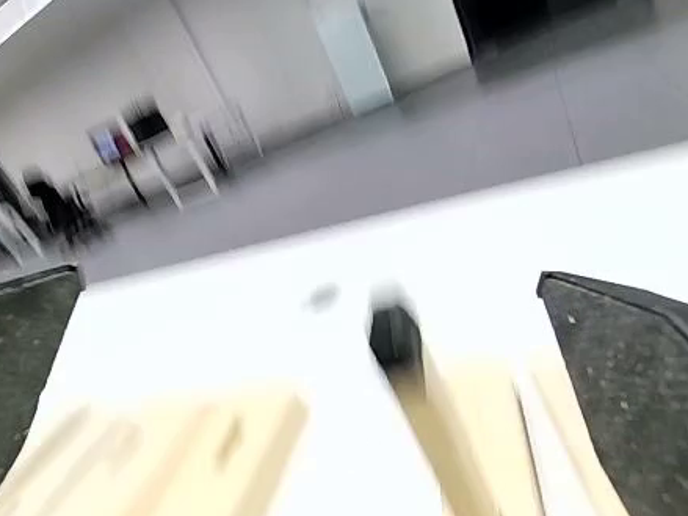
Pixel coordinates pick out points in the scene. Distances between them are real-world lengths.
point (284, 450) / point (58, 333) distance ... 23 cm
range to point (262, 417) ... 30 cm
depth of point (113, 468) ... 33 cm
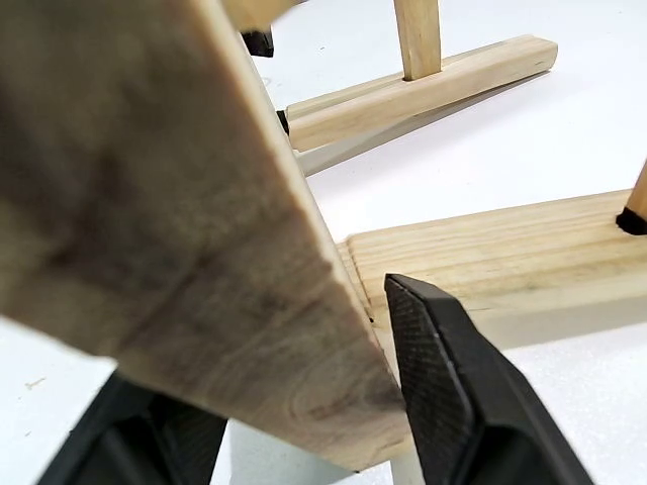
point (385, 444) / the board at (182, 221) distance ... 8 cm
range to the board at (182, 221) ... 4 cm
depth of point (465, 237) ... 13 cm
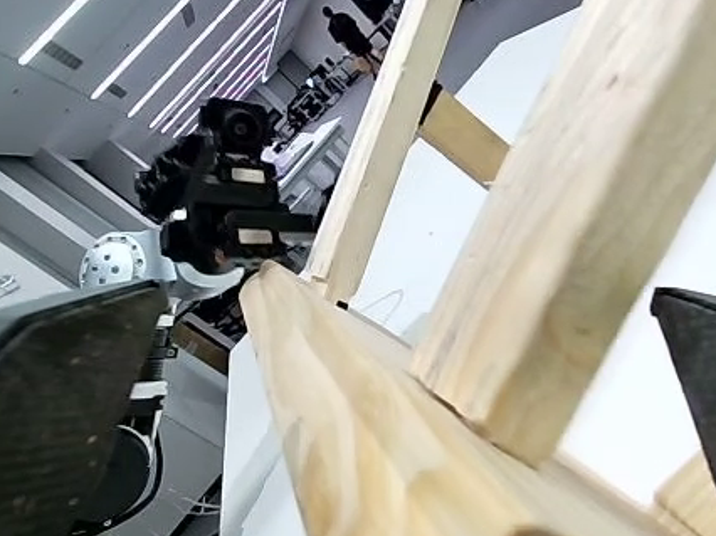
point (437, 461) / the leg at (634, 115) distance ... 6 cm
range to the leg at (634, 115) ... 7 cm
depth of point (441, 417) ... 8 cm
